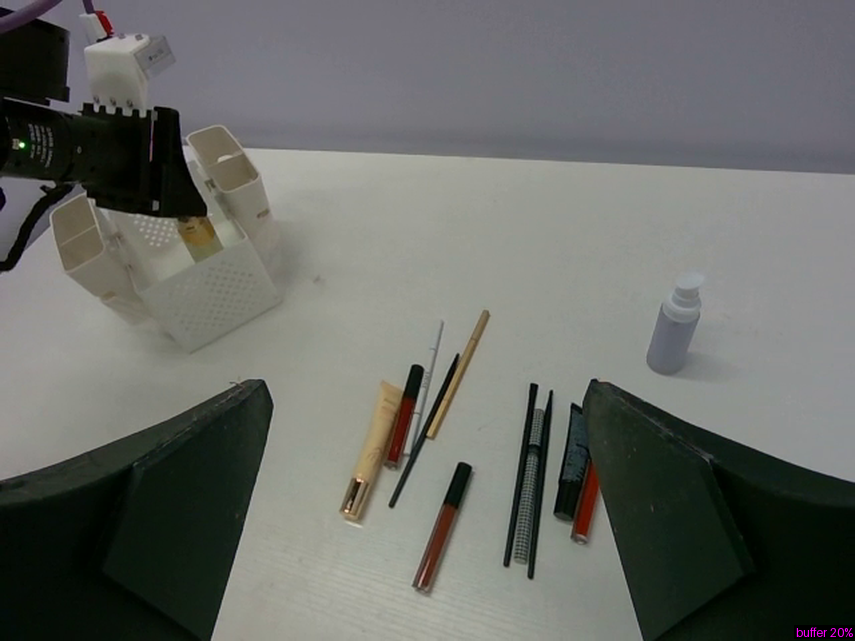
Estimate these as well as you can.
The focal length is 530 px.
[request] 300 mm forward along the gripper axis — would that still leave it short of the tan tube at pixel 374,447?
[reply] No
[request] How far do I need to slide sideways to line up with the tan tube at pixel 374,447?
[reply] Left: 43 mm
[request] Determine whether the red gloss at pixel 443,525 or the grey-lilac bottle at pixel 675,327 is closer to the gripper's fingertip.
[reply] The red gloss
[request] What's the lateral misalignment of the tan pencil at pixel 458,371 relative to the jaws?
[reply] Right: 33 mm
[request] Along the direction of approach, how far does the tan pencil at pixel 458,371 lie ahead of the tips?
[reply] Around 211 mm
